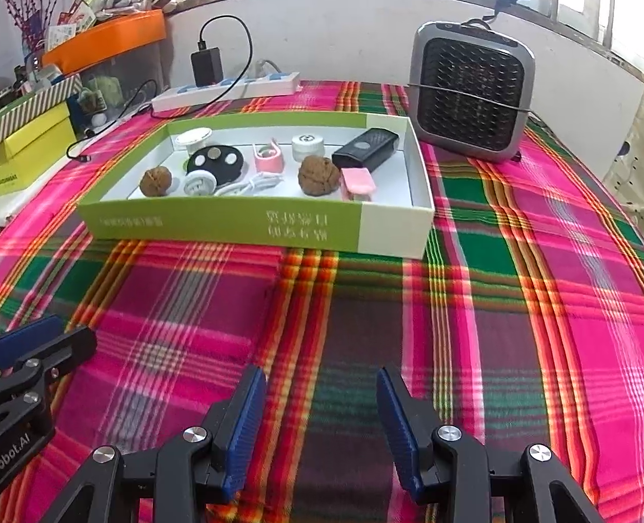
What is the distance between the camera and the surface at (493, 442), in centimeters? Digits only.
10.2
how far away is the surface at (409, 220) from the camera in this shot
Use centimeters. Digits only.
15.7
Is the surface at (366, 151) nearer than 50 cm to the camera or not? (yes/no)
yes
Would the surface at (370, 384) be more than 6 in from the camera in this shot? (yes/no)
no
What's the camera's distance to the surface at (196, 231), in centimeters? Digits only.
18.4
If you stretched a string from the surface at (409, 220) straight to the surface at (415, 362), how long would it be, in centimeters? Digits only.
7.1
